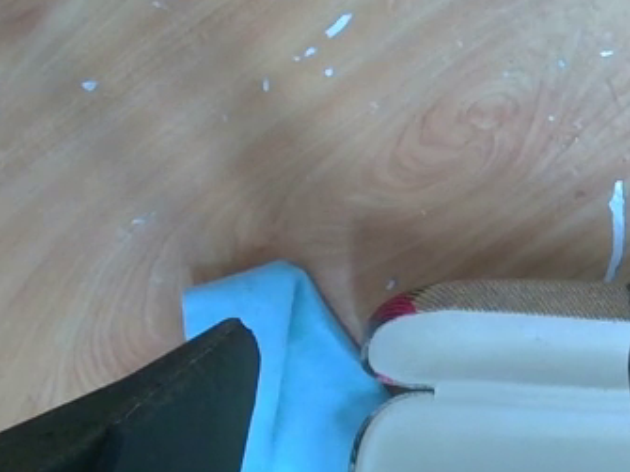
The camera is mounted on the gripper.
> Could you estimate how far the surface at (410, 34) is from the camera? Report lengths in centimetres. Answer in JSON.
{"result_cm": 23.0}
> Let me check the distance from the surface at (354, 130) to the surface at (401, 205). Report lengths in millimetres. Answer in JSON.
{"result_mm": 27}
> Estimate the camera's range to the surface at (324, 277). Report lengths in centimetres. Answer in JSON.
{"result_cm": 25.1}
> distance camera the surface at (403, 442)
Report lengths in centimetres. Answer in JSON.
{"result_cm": 24.6}
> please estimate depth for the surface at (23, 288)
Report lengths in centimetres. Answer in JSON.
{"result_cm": 25.2}
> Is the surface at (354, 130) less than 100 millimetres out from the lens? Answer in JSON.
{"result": false}
